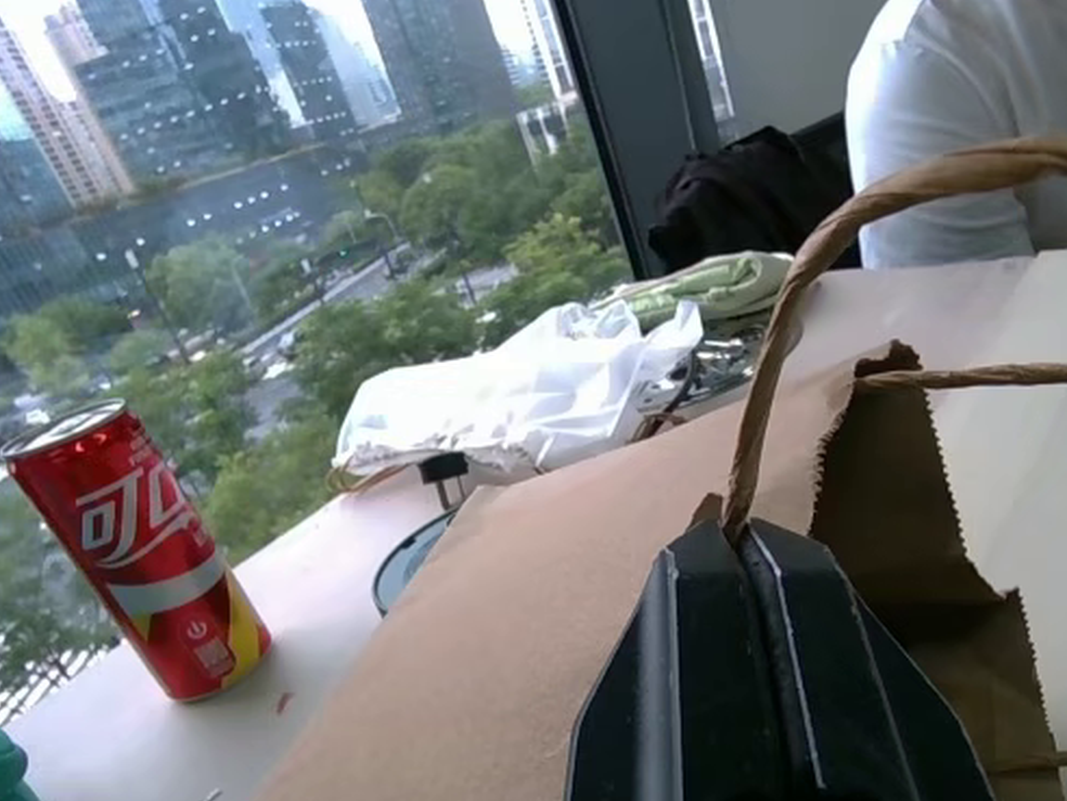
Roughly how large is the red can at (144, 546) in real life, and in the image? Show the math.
Real size ≈ 15.4 cm
Endpoints: (56, 421), (239, 680)
Size in pixels = √((239 − 56)² + (680 − 421)²) = 317 px
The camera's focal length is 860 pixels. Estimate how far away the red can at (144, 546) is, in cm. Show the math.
Distance = focal length × real size ÷ size in pixels = 860 × 15.4 ÷ 317 = 41.8 cm
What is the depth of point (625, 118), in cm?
99.5
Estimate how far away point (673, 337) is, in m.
0.595
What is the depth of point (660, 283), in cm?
70.5
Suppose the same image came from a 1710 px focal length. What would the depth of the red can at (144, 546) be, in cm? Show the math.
Distance = focal length × real size ÷ size in pixels = 1710 × 15.4 ÷ 317 = 83.1 cm
